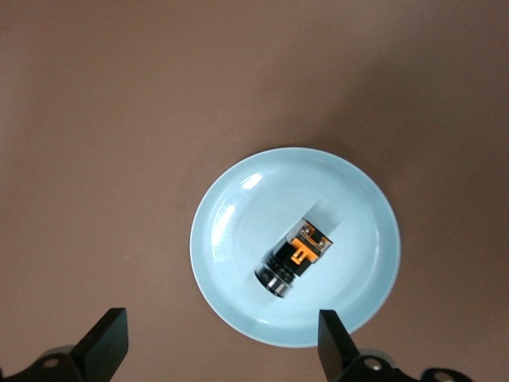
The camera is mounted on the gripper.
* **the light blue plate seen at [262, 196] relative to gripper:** 27 millimeters right, 58 millimeters up and 138 millimeters forward.
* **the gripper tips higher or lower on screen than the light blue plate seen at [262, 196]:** Lower.
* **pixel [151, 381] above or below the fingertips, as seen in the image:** Below.
